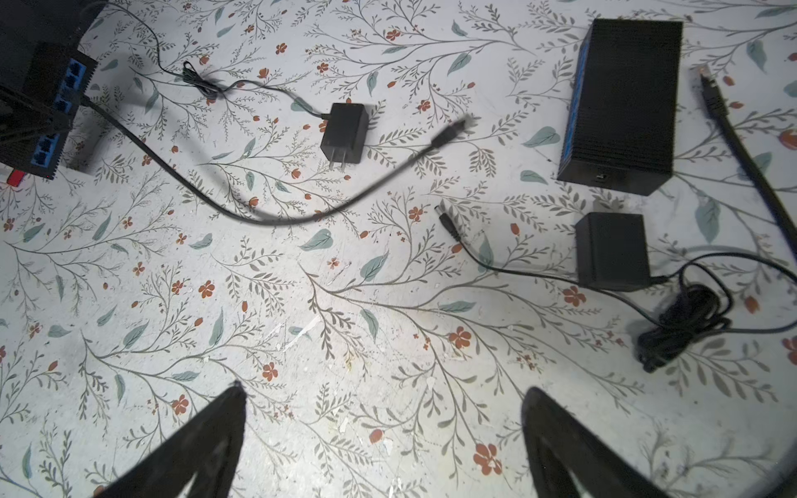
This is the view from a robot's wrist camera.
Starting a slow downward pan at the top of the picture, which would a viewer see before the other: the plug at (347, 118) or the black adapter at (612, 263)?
the plug
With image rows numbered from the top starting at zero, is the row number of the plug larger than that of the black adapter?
no
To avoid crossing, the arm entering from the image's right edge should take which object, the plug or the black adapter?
the black adapter
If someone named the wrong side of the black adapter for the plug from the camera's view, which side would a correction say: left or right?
left
